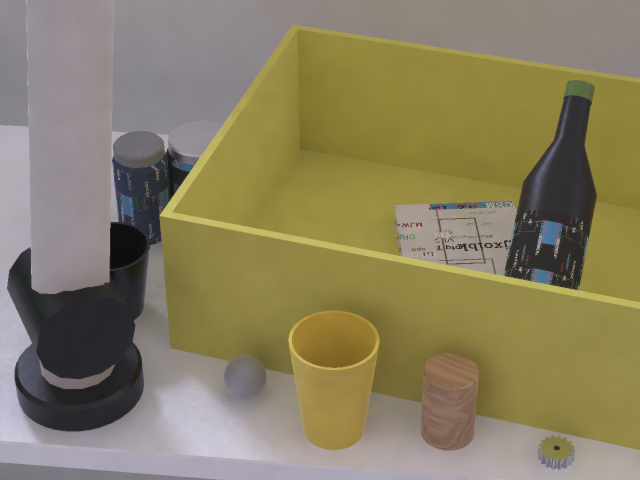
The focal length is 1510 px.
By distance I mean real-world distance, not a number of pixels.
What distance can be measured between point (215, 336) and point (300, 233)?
228 mm

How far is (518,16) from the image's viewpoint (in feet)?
6.231

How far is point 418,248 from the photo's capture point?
1.668 metres

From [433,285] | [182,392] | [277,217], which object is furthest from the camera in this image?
[277,217]

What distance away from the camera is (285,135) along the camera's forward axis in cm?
179.2

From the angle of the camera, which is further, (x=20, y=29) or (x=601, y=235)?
(x=20, y=29)

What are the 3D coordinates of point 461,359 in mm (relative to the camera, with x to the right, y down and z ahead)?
(134, 113, 1431)

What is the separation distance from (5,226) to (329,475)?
536 mm

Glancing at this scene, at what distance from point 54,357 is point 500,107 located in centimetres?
61.7

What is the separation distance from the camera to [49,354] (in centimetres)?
140.7

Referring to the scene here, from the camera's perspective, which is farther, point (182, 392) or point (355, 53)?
point (355, 53)

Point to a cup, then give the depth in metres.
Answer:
(333,389), 1.389 metres

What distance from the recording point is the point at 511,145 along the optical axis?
1.761 meters

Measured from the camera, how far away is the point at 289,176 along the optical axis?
5.951ft

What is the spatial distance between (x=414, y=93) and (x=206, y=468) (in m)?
0.545

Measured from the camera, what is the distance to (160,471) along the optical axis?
146.0 centimetres

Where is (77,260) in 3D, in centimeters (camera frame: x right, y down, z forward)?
(-22.1, 1.9, 138.0)

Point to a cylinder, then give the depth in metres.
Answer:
(449, 401), 1.408 metres

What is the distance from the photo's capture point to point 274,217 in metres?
1.747
